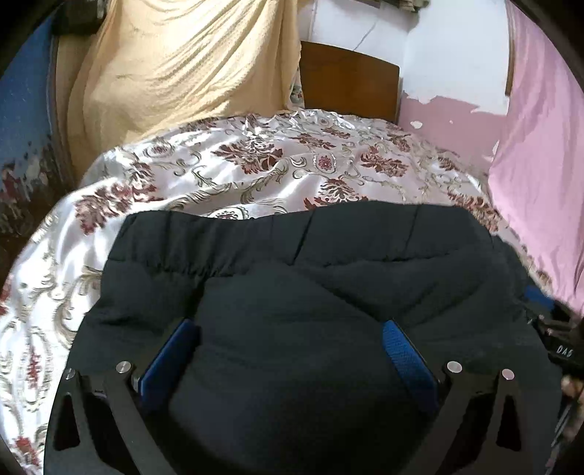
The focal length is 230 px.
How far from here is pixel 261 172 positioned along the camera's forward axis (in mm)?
414

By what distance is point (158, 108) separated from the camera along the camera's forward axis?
0.68 meters

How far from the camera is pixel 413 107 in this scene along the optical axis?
3.936 ft

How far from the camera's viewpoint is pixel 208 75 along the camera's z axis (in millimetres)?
750

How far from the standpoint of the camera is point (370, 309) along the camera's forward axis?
14.0 cm

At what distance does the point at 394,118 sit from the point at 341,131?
0.72 metres

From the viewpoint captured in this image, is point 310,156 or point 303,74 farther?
point 303,74

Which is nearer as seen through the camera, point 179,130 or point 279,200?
point 279,200

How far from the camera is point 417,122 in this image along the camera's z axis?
119.9 centimetres

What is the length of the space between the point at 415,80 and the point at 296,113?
91.2 cm

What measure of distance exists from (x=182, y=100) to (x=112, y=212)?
754 millimetres

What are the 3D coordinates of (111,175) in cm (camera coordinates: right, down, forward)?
(-32.0, -11.7, 29.8)

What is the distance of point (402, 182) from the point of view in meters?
0.49

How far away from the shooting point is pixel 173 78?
683 mm

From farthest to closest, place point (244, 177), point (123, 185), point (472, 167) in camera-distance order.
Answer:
1. point (472, 167)
2. point (244, 177)
3. point (123, 185)

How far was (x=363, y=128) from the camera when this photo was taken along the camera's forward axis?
1018mm

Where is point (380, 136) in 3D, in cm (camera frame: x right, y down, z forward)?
(39.1, -45.3, 88.3)

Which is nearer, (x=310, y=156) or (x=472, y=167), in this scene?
(x=310, y=156)

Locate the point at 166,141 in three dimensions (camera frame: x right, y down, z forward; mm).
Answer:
(-309, -246, 468)

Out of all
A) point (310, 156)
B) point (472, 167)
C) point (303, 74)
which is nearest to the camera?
point (310, 156)

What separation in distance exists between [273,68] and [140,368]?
4.519ft

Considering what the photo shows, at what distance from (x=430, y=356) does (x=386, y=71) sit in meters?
1.72

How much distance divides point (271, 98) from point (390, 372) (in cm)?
131.4
